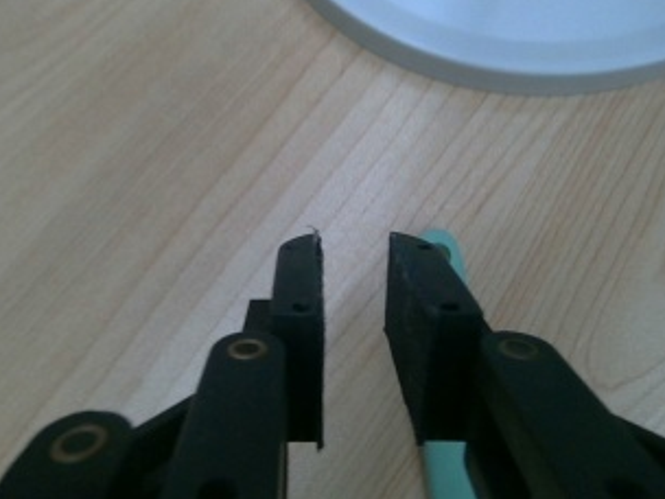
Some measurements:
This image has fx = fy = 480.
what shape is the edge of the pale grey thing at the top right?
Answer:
curved, like part of a circle
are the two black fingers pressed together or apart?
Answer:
they're apart, with a gap between them.
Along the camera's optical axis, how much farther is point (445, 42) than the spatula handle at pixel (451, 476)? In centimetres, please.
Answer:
around 2.2 centimetres
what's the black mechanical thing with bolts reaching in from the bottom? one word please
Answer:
gripper
